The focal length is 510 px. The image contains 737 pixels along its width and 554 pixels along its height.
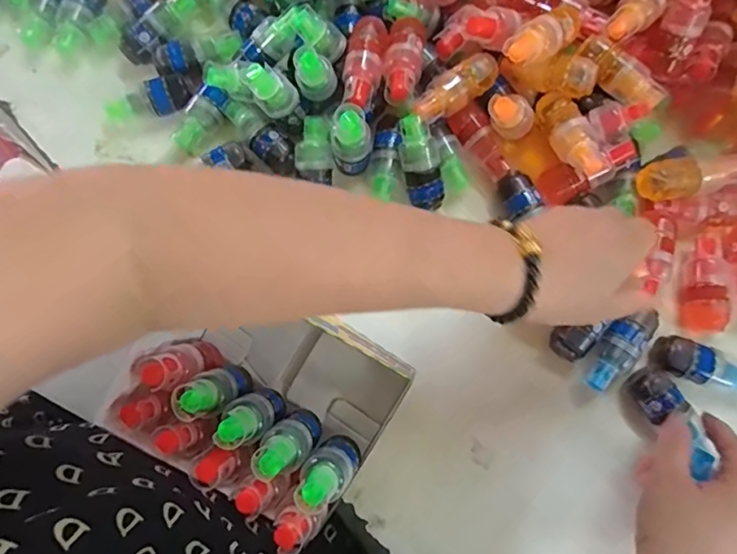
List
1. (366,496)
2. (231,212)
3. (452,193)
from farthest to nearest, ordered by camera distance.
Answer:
(452,193) → (366,496) → (231,212)

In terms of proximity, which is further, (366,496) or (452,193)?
(452,193)

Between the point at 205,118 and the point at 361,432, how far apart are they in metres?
0.291

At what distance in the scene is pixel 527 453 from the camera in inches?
15.81

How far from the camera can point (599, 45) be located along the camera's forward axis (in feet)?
1.368

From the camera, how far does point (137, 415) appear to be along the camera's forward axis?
339mm

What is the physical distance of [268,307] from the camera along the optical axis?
0.862 feet

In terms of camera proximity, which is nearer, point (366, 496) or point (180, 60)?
point (366, 496)

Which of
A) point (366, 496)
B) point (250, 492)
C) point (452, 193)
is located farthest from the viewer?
point (452, 193)

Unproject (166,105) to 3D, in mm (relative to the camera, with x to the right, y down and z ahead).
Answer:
(-175, -149, 441)

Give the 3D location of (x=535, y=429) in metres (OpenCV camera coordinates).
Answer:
(0.133, 0.121, 0.405)

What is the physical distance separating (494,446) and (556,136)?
9.75 inches

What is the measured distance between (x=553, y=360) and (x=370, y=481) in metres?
0.175

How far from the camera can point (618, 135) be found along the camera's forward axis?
41.4 cm

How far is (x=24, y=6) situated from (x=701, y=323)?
25.12 inches

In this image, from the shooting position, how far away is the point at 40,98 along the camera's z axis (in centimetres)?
46.9

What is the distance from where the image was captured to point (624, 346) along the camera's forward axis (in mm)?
395

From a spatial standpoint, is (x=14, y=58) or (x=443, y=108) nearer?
(x=443, y=108)

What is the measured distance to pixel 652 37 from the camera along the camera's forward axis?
0.421 m

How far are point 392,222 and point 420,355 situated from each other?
16.0 centimetres

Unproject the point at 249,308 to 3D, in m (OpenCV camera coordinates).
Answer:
(-0.060, 0.016, 0.258)

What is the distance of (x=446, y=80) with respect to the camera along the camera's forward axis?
0.406 metres

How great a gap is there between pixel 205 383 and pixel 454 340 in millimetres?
191
